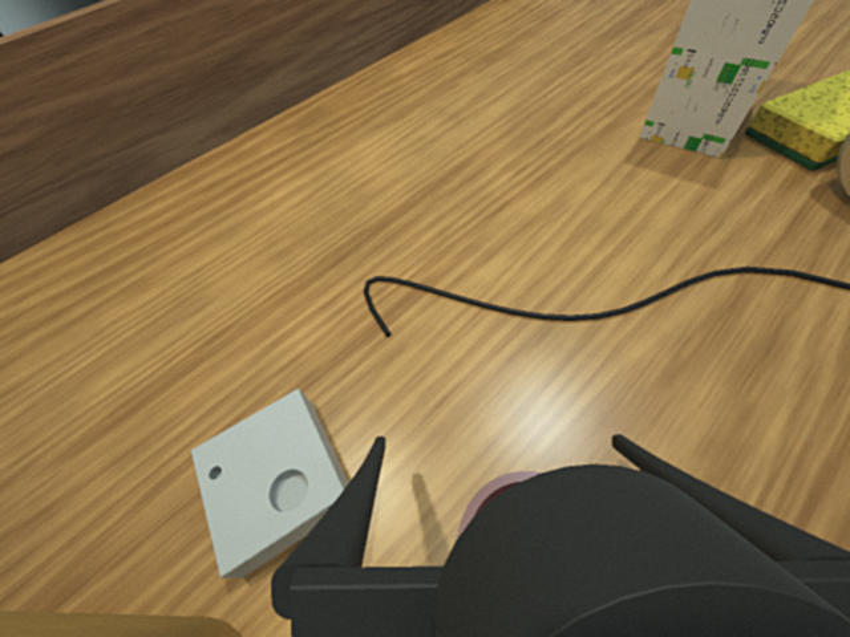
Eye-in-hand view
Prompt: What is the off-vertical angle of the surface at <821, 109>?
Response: 90 degrees

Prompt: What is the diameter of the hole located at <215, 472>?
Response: 6 mm

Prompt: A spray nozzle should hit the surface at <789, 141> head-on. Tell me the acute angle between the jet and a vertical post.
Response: 86 degrees

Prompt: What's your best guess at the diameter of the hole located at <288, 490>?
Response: 19 mm

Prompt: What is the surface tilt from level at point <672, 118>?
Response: 90 degrees

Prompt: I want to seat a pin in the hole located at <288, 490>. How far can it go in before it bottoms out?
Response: 7 mm

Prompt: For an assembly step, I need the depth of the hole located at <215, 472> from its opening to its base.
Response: 7 mm

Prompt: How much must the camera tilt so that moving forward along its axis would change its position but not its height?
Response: 56 degrees

